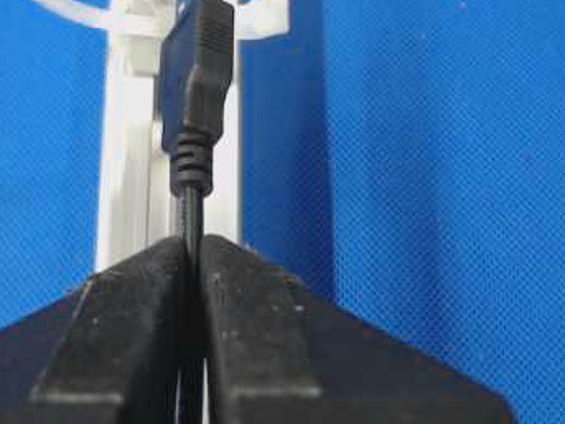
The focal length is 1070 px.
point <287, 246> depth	245 millimeters
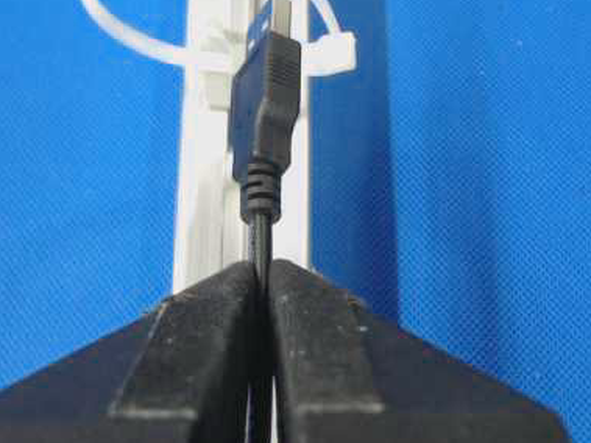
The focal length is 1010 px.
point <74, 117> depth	261 millimeters
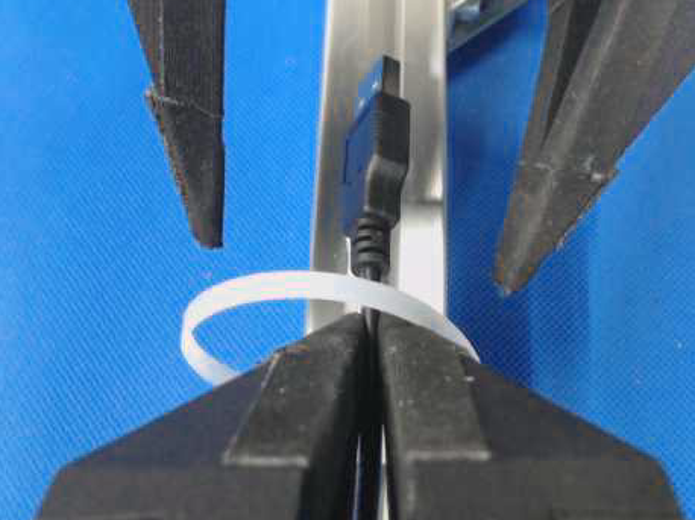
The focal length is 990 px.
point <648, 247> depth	245 millimeters
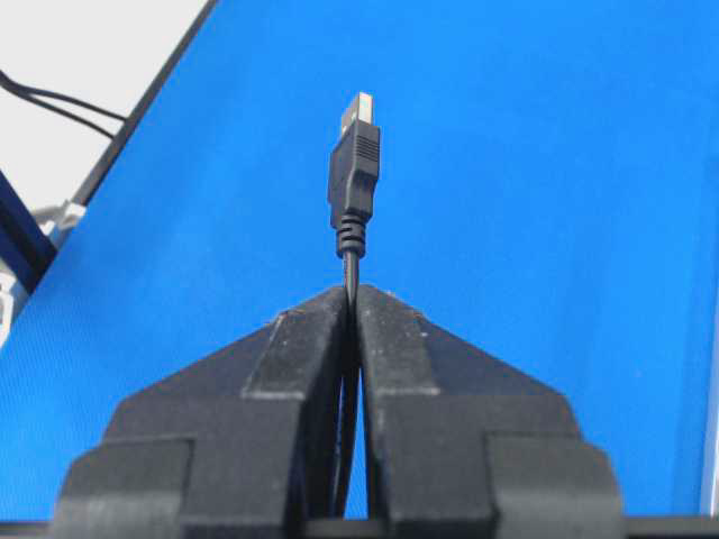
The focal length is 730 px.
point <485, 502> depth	77 millimeters
